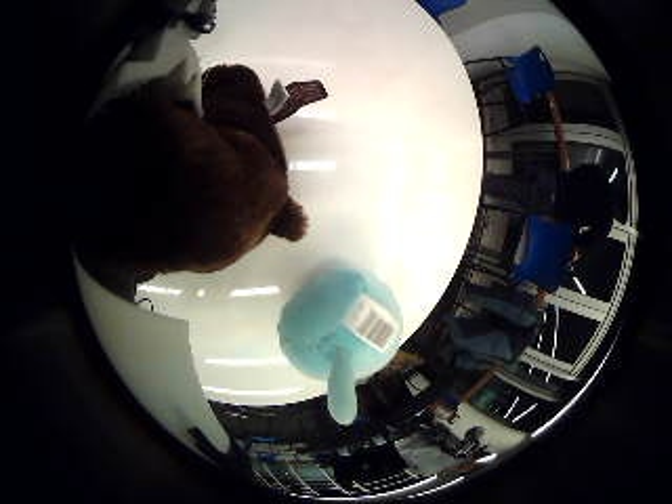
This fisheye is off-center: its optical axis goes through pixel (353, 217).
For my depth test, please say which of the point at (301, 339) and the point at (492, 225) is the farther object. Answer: The point at (492, 225) is further.
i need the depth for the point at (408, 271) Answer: Close to 21.0 cm.
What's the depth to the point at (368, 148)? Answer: It's roughly 16.0 cm from the lens.
